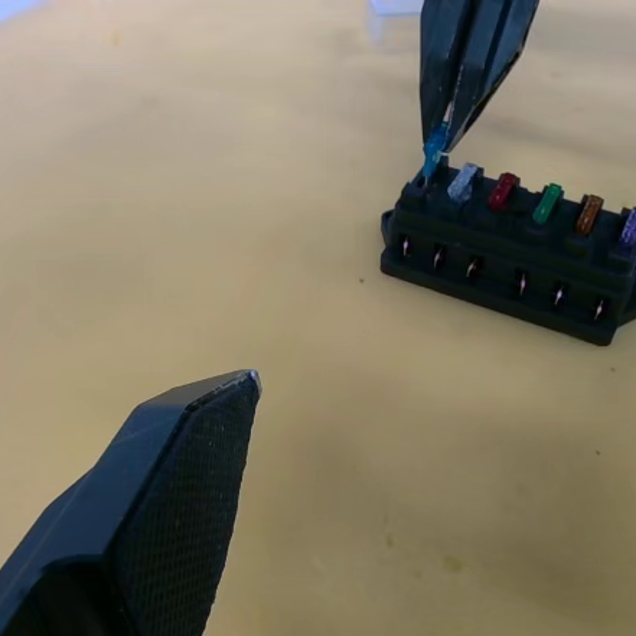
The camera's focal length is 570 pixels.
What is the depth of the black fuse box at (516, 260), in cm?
21.7
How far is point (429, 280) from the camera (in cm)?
22.7
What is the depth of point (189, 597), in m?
0.07
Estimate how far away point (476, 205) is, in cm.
21.6
